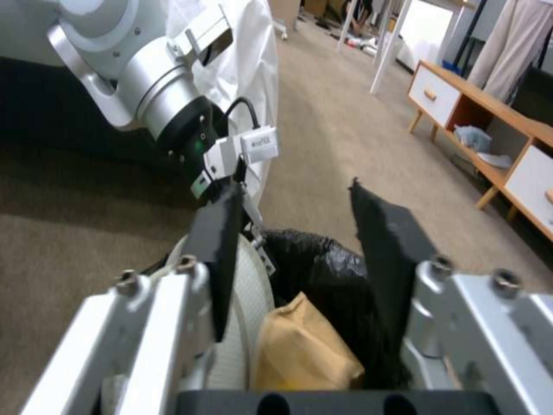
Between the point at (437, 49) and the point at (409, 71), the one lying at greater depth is the point at (409, 71).
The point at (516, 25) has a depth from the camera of 205.0 cm.
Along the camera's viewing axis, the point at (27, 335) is 55.2 cm out.
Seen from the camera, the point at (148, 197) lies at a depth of 88.9 cm.
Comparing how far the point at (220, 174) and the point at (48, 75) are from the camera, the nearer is the point at (220, 174).
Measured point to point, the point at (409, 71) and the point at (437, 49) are 60.2 cm apart.
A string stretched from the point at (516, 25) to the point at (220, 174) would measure 270.9 cm.
